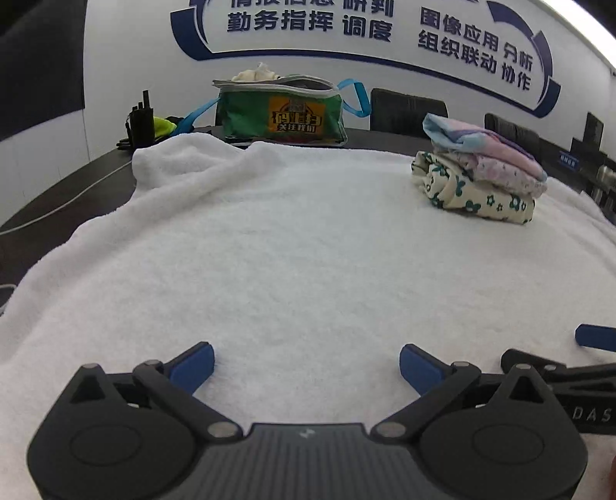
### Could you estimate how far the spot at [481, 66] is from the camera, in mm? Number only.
1778

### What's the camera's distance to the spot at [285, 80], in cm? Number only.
49.8

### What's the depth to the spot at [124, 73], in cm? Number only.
164.1

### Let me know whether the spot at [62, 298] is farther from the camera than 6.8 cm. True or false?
True

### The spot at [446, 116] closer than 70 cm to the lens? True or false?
False

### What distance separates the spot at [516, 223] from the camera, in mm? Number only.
343

